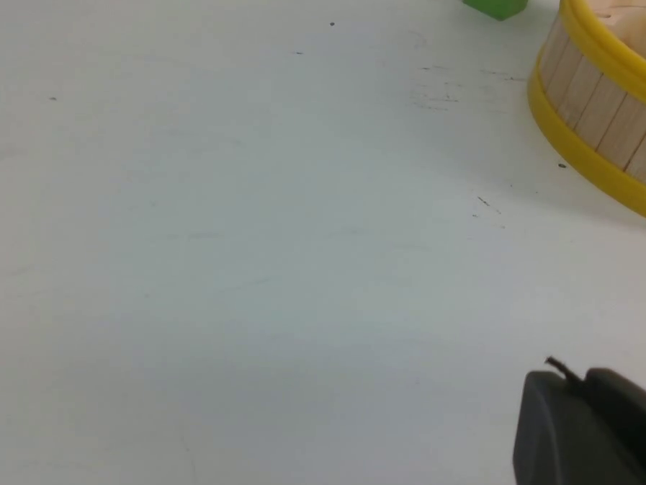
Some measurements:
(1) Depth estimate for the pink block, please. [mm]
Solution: no pink block in view
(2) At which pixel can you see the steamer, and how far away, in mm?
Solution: (x=642, y=142), 314 mm
